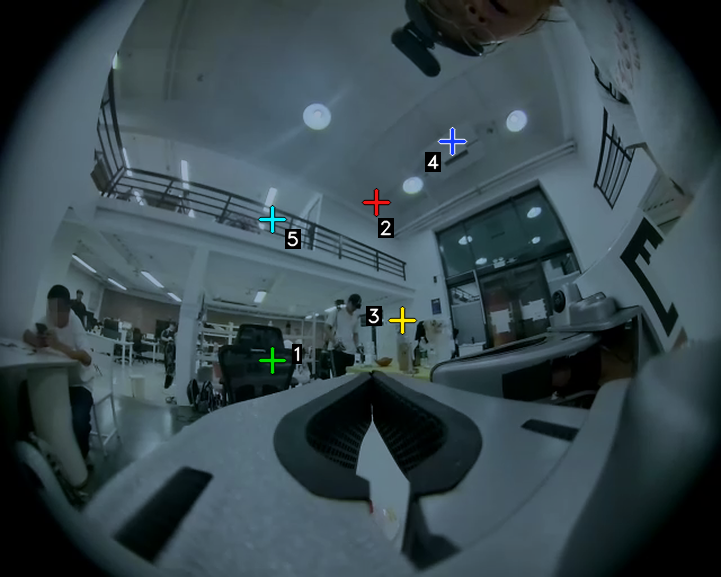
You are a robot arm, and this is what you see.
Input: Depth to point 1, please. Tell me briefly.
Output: The estimated depth of point 1 from the camera is 0.99 meters.
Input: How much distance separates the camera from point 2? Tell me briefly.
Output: The range from the camera to point 2 is 5.47 meters.
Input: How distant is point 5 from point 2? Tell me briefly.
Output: The distance from point 2 to point 5 is 3.51 meters.
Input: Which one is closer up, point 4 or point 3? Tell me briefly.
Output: Between point 4 and point 3, the one that comes first in depth is point 4.
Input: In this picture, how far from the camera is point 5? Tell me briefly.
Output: Relative to the camera, point 5 sits at a depth of 3.45 meters.
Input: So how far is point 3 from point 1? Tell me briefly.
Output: As the crow flies, point 3 to point 1 is 5.14 meters.
